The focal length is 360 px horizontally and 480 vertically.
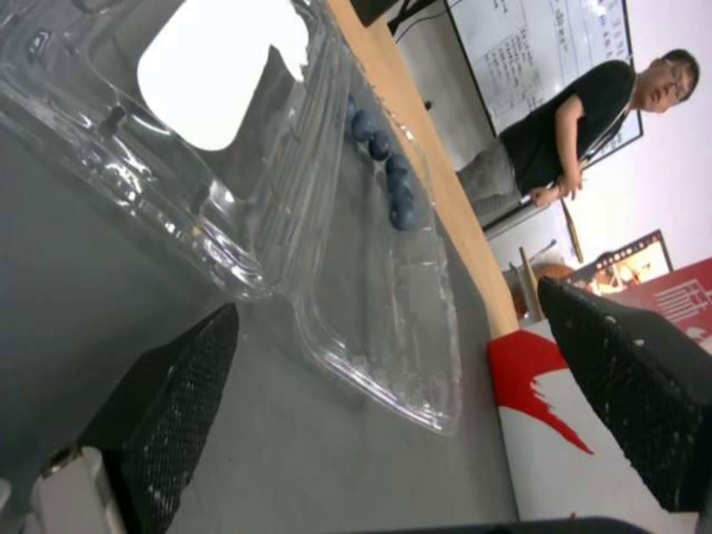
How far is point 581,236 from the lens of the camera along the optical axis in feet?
9.78

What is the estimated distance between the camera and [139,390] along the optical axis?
0.255 feet

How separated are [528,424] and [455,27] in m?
2.40

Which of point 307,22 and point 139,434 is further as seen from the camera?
point 307,22

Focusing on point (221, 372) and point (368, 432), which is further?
point (368, 432)

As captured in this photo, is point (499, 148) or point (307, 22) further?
point (499, 148)

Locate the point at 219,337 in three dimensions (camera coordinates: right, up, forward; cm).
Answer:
(-4.0, -1.4, 10.5)

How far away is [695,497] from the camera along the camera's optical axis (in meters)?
0.07

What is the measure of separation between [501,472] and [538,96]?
2.69 metres

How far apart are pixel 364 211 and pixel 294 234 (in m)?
0.10

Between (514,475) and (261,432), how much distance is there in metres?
0.36

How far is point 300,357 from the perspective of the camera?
0.535 feet

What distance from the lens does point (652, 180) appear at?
2.69 meters

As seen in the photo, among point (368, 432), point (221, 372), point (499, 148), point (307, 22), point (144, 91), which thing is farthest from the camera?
point (499, 148)

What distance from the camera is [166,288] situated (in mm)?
118

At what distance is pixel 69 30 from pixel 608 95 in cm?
216.1

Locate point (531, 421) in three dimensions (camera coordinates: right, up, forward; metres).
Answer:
(0.194, -0.124, 0.397)

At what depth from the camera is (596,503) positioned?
1.087ft

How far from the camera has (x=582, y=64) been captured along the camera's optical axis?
7.920ft

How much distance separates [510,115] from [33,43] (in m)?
2.94

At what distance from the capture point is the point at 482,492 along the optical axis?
30.8cm

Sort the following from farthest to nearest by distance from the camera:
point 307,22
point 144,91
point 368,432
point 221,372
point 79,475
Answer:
1. point 307,22
2. point 368,432
3. point 144,91
4. point 221,372
5. point 79,475

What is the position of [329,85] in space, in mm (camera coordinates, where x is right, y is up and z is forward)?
(-20, 111, 286)
